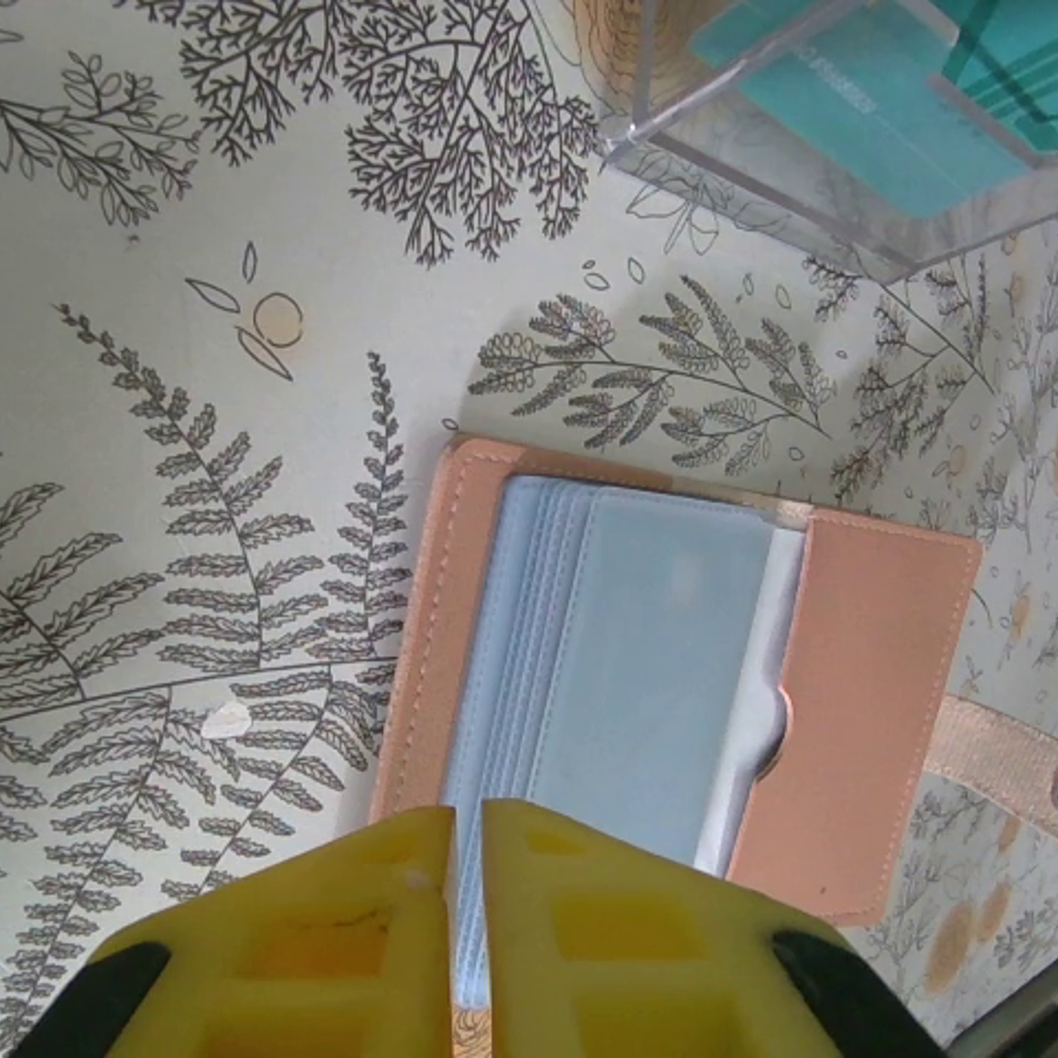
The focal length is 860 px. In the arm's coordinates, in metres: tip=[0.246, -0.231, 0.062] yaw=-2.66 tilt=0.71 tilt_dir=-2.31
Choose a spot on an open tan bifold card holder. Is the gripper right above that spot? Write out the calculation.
Open tan bifold card holder: pixel (878, 706)
Spot straight below the gripper: (273, 706)
Gap right in the picture: about 0.147 m
Gap up in the picture: about -0.036 m
Picture right, in the arm's axes = (cos(yaw), sin(yaw)) = (cos(-2.66), sin(-2.66)) = (-0.886, -0.463)
Picture up, in the arm's axes = (-sin(yaw), cos(yaw)) = (0.463, -0.886)
Move = gap right * picture right + gap up * picture up = 0.147 * (-0.886, -0.463) + (-0.036) * (0.463, -0.886) = (-0.147, -0.036) m
Target = tip + move = (0.246, -0.231) + (-0.147, -0.036) = (0.099, -0.267) m
Distance to move = sqrt((-0.147)^2 + (-0.036)^2) = 0.151 m
Lined up (within 0.02 m)? 0.151 >= 0.02, so no
